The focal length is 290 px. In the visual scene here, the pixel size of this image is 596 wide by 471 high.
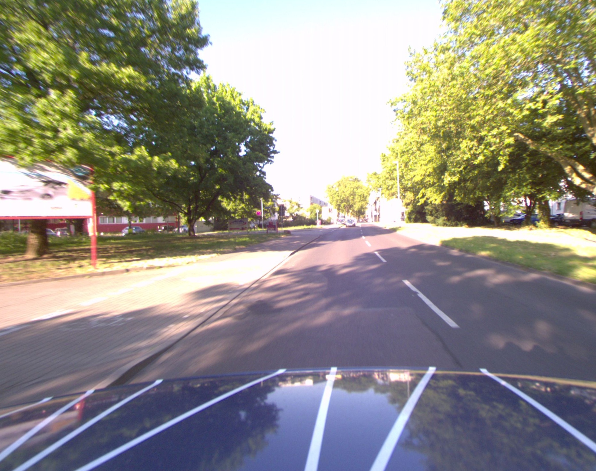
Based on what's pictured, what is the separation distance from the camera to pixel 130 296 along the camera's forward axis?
7294mm

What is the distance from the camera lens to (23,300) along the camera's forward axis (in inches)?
289

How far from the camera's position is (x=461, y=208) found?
33.7 m

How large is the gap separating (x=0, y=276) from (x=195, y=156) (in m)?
7.42

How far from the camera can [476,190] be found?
2661 centimetres

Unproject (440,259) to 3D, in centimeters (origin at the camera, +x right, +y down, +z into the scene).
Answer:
(523, 88, 1000)

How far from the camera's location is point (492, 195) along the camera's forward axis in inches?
1020

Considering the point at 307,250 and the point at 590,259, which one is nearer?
the point at 590,259

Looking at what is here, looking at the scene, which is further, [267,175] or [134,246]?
[267,175]

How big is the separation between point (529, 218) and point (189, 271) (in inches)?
1208

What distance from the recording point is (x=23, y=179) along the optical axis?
28.5ft

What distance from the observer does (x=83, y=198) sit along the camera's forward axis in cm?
945

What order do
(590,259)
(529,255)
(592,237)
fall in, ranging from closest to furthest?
(590,259) → (529,255) → (592,237)

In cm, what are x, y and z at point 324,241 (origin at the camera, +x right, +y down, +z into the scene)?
(207, 42, 2076)

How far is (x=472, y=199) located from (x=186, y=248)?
25864mm

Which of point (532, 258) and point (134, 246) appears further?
point (134, 246)

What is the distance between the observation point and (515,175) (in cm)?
2066

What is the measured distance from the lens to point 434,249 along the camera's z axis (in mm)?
13245

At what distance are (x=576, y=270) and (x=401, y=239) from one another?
12719 millimetres

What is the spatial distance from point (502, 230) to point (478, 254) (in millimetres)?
16073

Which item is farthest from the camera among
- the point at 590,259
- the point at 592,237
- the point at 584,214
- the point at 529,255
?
the point at 584,214

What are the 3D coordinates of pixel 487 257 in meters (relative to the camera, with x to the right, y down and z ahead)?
(6.94, 0.81, 9.81)

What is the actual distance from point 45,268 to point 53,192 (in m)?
3.19
